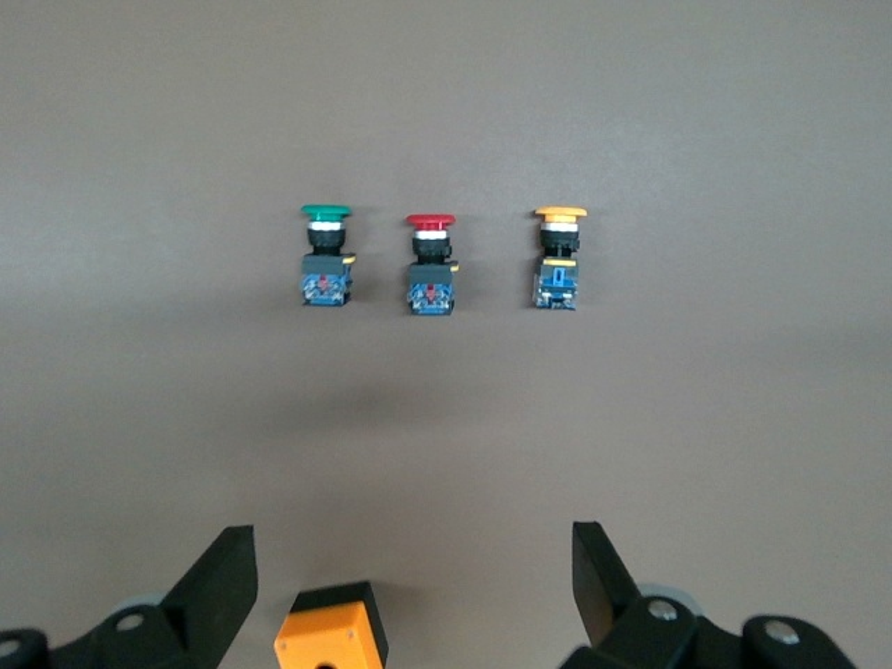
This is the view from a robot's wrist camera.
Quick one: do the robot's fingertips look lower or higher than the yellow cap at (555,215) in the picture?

The robot's fingertips are lower in the picture.

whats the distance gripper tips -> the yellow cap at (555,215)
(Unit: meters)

It measures 0.302 m.

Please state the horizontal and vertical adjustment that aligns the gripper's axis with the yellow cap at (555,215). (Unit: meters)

It's 0.094 m to the right and 0.122 m up in the gripper's frame.

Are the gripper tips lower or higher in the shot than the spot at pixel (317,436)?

In the shot, the gripper tips appear lower than the spot at pixel (317,436).

